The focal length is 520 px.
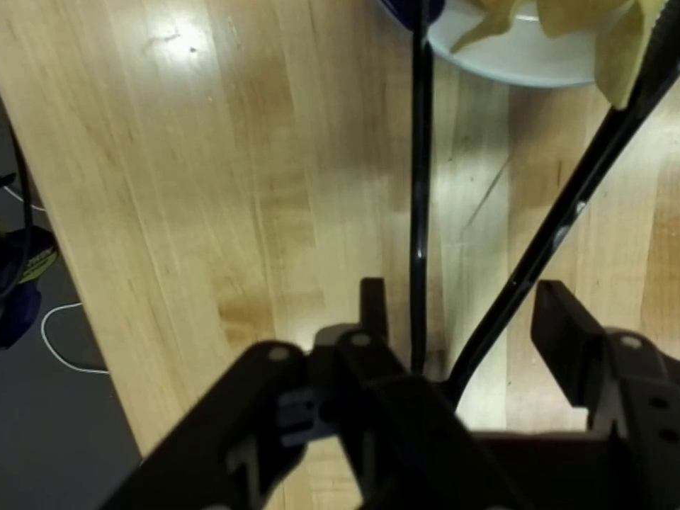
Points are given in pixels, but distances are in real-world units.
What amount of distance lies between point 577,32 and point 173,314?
0.203 metres

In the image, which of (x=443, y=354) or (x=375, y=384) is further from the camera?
(x=443, y=354)

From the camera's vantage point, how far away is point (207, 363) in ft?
0.857

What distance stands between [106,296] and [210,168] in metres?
0.090

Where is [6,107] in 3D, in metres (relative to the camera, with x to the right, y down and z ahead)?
(-0.135, -0.060, 0.220)

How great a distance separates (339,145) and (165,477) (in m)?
0.141

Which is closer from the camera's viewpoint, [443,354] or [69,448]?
[443,354]

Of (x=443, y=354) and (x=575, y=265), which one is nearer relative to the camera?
(x=575, y=265)

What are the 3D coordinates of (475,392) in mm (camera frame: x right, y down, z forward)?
(63, 63, 237)

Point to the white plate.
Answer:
(533, 62)

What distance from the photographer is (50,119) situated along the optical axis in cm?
21.8

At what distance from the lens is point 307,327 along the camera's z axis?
0.785 ft

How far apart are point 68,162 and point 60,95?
0.028m

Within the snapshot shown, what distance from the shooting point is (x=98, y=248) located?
0.794 ft

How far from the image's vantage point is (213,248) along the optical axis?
0.230 m

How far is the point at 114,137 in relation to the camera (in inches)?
8.49

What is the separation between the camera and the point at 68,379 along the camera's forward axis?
67.31 inches

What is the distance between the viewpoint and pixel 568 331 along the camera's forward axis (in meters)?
0.138
